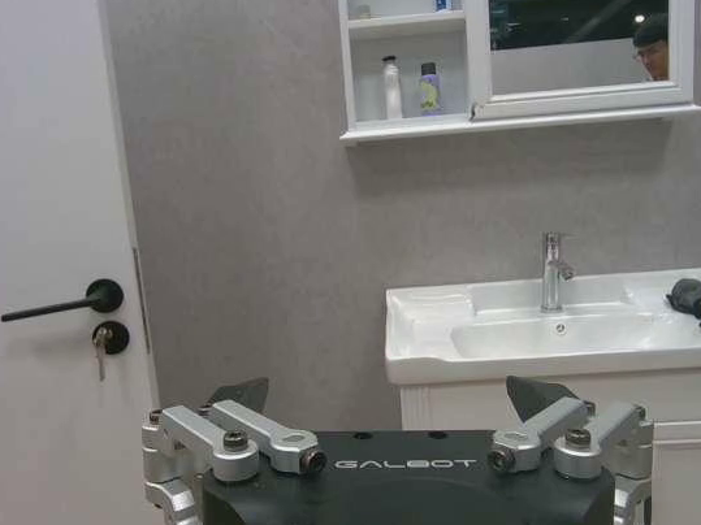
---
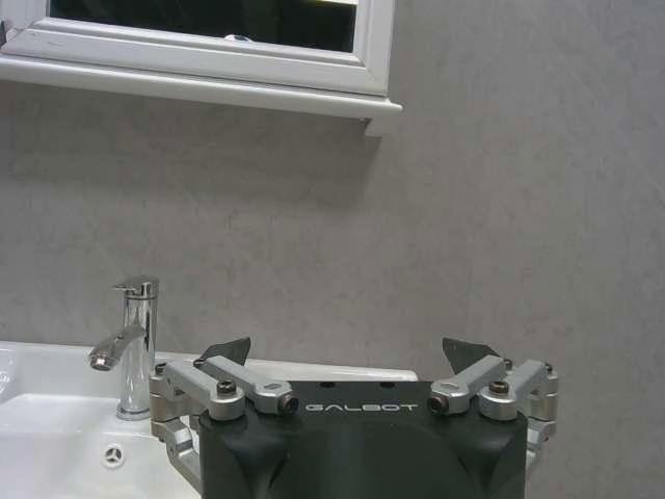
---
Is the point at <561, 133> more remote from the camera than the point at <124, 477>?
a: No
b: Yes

b

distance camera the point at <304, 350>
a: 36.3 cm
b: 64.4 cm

b

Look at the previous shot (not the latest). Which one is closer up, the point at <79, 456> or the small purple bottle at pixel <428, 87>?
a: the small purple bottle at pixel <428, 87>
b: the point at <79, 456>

b

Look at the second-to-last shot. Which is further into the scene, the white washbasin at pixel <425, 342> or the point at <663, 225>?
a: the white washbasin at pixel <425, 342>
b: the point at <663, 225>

b

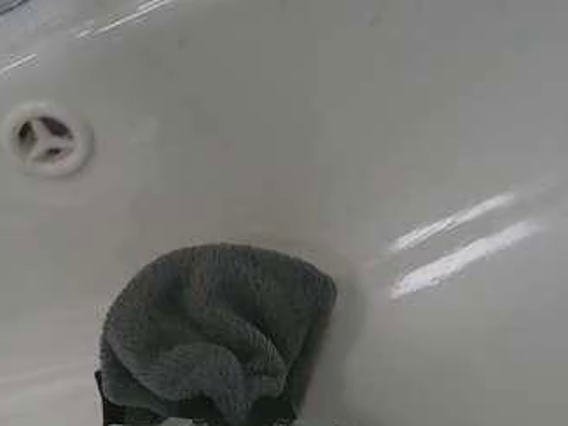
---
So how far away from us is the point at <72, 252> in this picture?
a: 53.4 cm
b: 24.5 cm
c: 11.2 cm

b

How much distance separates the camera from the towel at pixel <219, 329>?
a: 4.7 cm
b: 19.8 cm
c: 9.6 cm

b

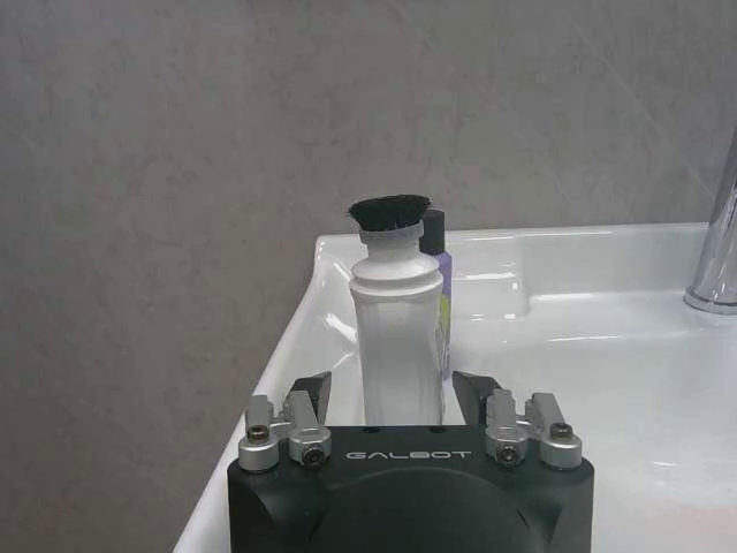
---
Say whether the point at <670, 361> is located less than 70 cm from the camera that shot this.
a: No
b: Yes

b

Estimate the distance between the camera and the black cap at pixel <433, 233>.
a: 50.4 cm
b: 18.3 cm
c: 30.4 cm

c

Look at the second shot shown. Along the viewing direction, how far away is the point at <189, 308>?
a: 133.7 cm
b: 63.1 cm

b

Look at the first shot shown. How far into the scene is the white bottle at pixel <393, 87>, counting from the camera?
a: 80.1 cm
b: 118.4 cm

b

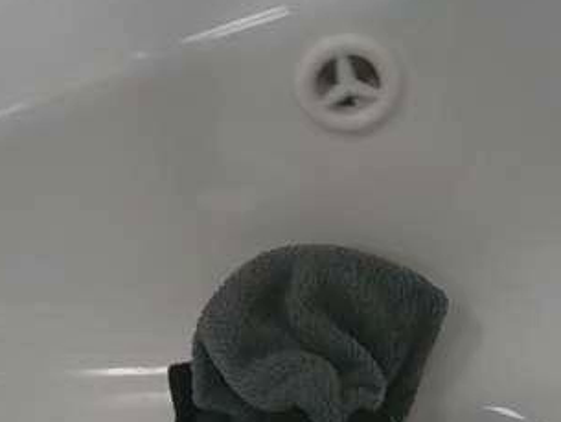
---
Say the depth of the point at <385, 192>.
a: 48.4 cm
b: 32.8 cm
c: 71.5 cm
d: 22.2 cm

d

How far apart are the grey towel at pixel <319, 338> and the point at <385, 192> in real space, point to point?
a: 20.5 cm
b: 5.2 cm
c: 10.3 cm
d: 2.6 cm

b

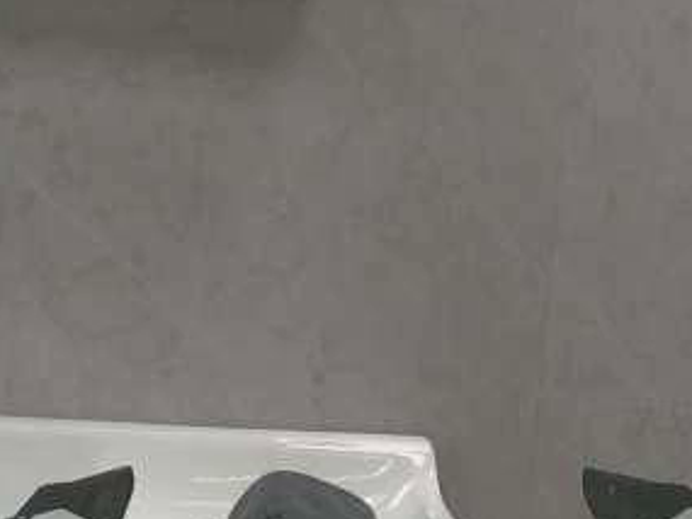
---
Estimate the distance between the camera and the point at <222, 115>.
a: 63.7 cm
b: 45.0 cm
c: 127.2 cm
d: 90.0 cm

a

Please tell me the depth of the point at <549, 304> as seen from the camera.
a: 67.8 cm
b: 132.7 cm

a

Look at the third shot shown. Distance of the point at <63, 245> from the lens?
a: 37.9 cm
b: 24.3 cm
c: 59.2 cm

b

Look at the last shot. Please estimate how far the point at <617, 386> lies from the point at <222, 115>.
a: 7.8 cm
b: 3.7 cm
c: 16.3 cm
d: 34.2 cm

d

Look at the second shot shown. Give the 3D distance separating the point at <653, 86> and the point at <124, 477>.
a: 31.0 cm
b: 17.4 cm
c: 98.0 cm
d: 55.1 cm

c

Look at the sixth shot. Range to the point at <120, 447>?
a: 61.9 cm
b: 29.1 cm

a

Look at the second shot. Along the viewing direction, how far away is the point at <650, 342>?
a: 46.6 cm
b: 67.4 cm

b

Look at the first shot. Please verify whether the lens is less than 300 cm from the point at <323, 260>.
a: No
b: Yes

b

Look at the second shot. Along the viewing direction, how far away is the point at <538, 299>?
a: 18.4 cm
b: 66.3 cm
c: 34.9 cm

b

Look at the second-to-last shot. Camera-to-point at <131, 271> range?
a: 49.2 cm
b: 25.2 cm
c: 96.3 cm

b

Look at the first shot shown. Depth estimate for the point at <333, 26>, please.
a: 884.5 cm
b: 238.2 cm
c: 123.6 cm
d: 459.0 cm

c

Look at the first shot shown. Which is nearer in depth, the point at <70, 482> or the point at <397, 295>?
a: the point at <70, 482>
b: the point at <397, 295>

a

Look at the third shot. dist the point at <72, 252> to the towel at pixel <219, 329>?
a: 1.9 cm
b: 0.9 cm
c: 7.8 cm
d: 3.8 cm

c

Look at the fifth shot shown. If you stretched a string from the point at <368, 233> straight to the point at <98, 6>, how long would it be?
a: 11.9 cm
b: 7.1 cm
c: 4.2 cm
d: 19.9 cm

a

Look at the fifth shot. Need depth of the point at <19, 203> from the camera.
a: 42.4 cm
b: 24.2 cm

b

